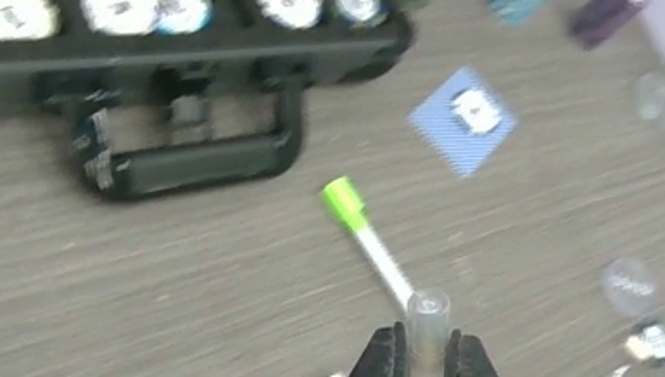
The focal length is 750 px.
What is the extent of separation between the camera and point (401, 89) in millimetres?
564

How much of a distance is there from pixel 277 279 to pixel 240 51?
0.433 feet

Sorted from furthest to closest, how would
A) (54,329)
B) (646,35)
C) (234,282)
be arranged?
1. (646,35)
2. (234,282)
3. (54,329)

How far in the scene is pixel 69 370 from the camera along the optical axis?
375 millimetres

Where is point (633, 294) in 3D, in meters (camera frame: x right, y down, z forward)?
(0.243, 0.085, 0.574)

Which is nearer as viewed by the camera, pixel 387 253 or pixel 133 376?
pixel 133 376

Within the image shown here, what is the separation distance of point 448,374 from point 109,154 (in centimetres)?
32.6

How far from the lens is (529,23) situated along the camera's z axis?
2.215 feet

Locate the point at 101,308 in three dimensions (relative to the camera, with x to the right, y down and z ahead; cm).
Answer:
(-11.7, 6.2, 39.6)

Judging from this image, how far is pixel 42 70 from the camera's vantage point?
1.264ft

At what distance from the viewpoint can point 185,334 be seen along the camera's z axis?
0.407 metres

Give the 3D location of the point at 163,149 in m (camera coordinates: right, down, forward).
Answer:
(-0.090, -0.020, 0.425)

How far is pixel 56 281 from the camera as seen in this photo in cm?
39.3

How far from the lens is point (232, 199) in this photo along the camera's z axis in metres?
0.458

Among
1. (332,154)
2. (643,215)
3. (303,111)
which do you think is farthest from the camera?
(643,215)

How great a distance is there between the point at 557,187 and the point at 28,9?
1.283 feet

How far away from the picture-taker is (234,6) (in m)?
0.471

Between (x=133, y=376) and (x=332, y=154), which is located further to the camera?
(x=332, y=154)

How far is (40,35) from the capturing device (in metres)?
0.409

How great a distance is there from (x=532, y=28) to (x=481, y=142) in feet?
0.533

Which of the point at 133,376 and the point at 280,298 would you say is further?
the point at 280,298

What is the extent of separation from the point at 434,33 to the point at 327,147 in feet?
0.538

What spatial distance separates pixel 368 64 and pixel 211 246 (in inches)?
6.65
